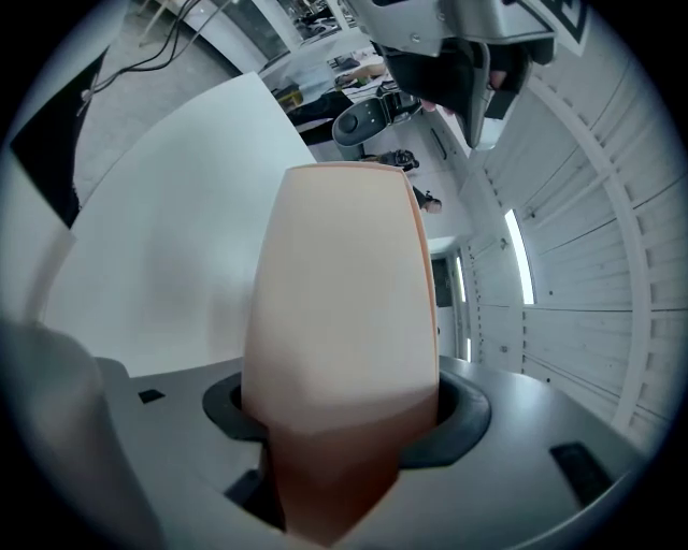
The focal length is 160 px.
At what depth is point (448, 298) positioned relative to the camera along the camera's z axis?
500.1cm

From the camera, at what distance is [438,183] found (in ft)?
11.680

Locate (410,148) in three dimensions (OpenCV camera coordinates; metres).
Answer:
(1.865, -3.481, 3.733)

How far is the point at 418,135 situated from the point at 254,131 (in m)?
5.513

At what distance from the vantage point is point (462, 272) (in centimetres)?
396.4

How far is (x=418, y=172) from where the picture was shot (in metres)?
3.715

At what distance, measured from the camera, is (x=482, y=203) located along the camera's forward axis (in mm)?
2660

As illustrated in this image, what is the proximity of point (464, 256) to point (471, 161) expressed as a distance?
262.8 cm

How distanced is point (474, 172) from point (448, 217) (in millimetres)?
1301

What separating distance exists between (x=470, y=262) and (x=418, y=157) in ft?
10.713

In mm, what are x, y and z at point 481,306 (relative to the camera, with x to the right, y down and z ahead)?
(3527, 897, 3391)

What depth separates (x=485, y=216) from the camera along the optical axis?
2.684 m

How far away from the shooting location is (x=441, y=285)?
5.132 m

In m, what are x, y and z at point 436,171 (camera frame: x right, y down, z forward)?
(2.459, -2.666, 3.534)

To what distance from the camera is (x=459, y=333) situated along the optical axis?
4450mm

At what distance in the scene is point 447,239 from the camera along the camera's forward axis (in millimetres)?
3732
